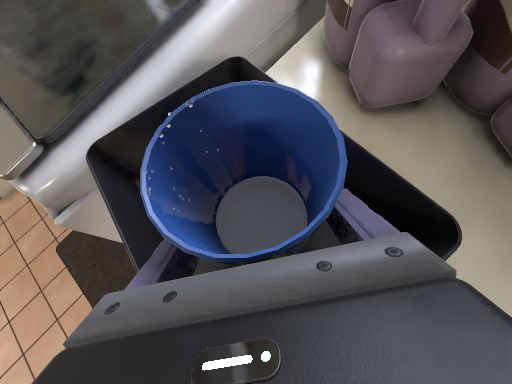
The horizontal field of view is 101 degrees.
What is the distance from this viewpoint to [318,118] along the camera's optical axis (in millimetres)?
111

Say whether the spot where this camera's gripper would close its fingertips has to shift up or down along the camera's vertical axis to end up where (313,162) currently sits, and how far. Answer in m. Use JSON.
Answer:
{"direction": "up", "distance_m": 0.030}

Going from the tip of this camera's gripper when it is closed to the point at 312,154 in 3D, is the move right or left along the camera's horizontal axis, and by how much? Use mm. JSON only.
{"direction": "right", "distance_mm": 33}

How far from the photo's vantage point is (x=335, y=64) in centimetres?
33.5

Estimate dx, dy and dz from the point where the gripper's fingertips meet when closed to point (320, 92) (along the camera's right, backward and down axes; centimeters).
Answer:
(9.3, -13.1, -15.9)

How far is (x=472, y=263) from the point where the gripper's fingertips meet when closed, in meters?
0.213

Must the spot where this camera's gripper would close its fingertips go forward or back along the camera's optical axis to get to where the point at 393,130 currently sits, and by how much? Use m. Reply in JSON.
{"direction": "forward", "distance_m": 0.088}

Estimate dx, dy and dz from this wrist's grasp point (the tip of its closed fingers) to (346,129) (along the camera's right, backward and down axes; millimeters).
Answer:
(118, -99, -94)

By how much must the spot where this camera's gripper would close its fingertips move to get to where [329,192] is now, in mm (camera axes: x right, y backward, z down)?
(33, 82, -11)

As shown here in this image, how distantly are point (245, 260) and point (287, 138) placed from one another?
9.7cm

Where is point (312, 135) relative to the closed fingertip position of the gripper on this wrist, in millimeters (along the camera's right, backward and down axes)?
(30, 61, -44)

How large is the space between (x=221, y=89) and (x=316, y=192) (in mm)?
90

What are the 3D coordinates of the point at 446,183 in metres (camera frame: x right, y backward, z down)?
(0.213, -0.237, -0.009)

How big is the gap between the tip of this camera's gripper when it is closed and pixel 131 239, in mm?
122

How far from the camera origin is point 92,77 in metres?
0.292

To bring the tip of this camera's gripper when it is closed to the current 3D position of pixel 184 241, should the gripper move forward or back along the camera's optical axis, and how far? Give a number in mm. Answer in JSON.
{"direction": "back", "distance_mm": 94}

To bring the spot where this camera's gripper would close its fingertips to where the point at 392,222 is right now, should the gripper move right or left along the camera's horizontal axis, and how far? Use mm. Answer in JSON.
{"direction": "right", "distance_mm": 131}

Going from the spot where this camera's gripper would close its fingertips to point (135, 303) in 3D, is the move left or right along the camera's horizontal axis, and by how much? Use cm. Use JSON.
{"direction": "left", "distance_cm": 4.3}

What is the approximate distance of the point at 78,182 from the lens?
28.3cm

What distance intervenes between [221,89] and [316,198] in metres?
0.092
